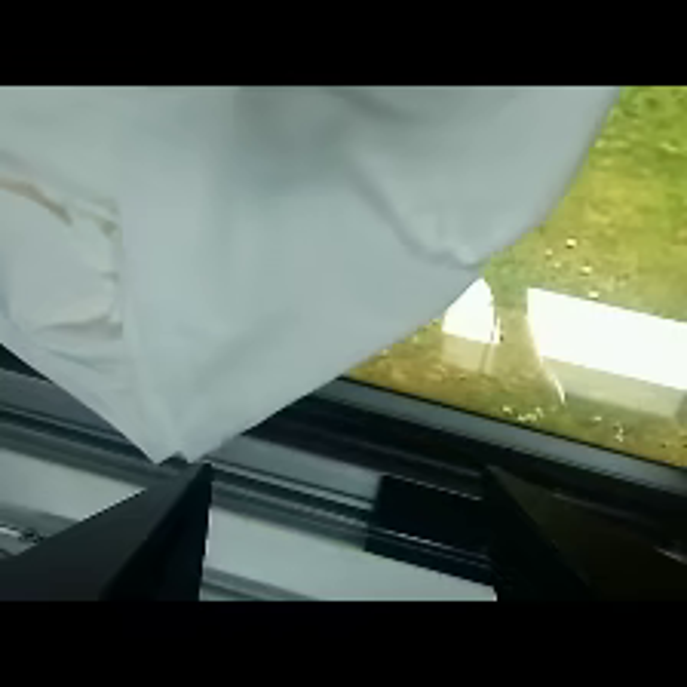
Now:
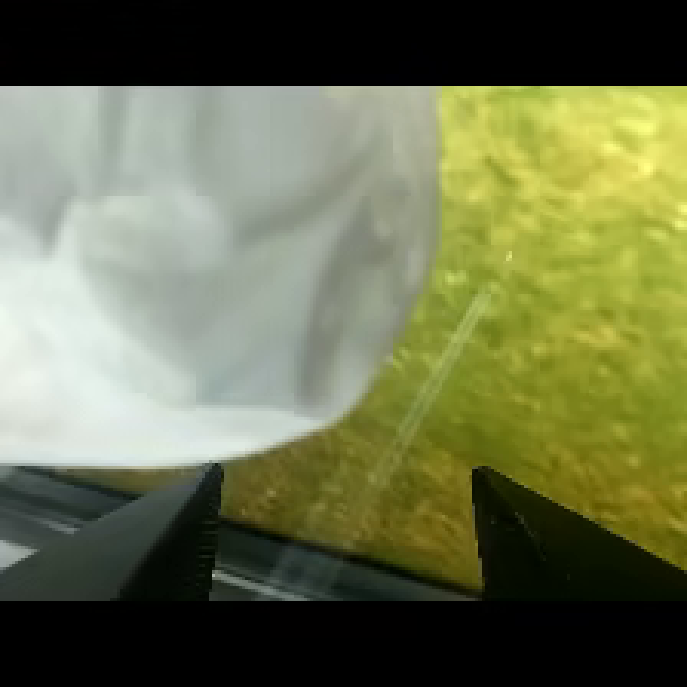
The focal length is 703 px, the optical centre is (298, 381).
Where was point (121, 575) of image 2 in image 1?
on the gripper
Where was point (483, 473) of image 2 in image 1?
on the gripper
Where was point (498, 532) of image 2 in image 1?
on the gripper
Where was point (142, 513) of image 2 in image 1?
on the gripper
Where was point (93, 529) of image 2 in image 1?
on the gripper
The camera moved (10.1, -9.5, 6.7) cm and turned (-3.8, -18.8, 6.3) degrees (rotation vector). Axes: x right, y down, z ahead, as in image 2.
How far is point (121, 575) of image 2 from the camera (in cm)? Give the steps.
Same point in image 1: it moves with the camera, so can't triangulate
Estimated depth ≈ 10.9 cm
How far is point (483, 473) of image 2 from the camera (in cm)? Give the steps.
Same point in image 1: it moves with the camera, so can't triangulate
Estimated depth ≈ 15.9 cm
